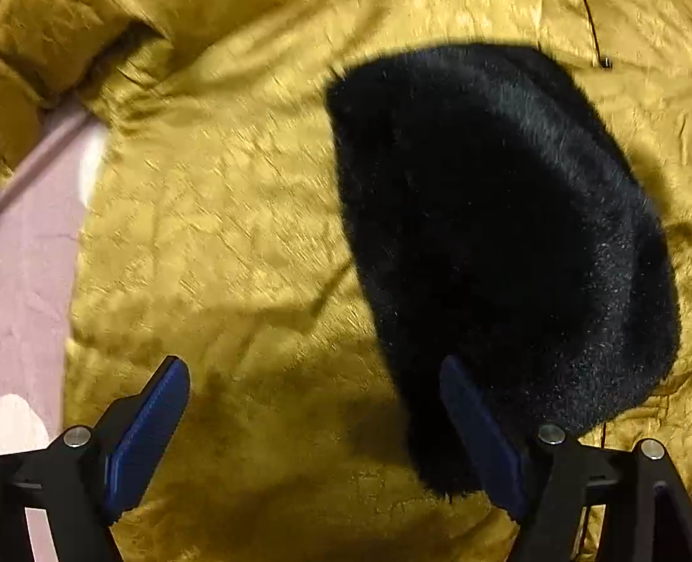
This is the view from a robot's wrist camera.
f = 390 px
* **depth of the gold satin jacket seen at (254, 180):** 152 mm
* **camera range to the surface at (241, 292):** 148 mm
* **nearer the camera, the surface at (334, 346) or the pink dotted blanket seen at (19, 282):** The surface at (334, 346)
